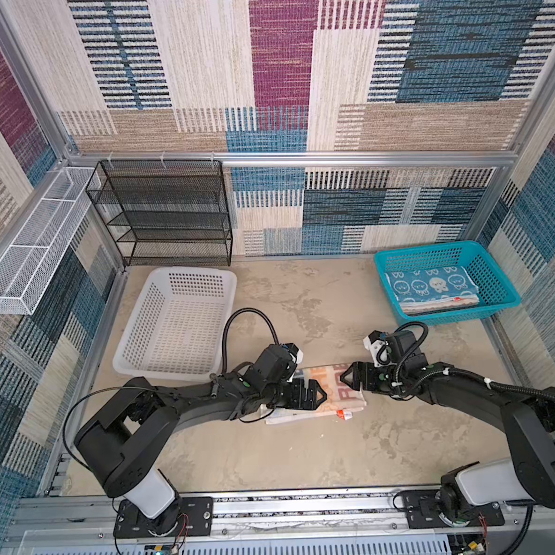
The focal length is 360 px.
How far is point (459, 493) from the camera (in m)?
0.65
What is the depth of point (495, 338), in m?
1.07
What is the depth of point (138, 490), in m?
0.55
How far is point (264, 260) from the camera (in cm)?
124.7
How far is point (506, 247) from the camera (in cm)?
103.4
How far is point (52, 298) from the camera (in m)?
0.90
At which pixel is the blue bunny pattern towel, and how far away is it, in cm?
(437, 287), 109.9 cm
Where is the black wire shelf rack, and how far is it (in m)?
(158, 212), 1.119 m
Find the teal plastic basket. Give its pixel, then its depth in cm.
(496, 292), 104.3 cm
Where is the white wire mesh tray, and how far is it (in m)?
(60, 209), 0.871 m
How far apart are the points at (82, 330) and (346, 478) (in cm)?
81.7
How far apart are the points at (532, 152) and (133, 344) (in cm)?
114.7
